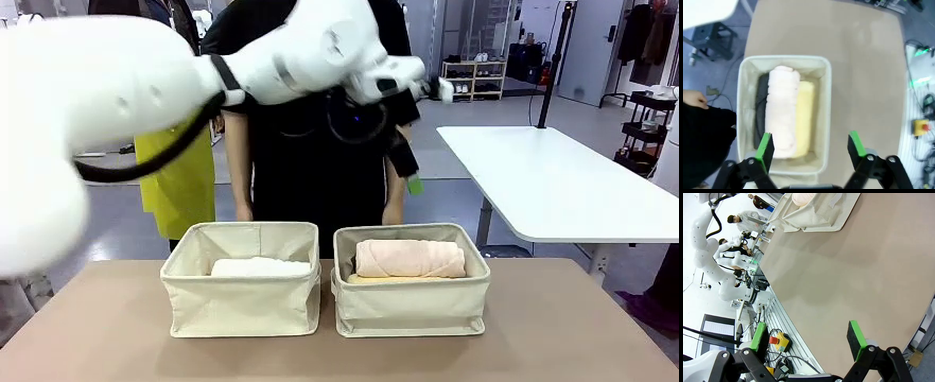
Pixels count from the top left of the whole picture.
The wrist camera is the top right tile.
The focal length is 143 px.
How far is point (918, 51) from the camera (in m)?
0.575
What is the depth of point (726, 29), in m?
1.177
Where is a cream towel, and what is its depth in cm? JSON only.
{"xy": [782, 110], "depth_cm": 31.3}
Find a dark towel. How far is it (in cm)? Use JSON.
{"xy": [760, 106], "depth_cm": 36.1}
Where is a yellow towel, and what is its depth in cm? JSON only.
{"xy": [804, 113], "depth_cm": 37.2}
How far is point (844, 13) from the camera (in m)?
0.458
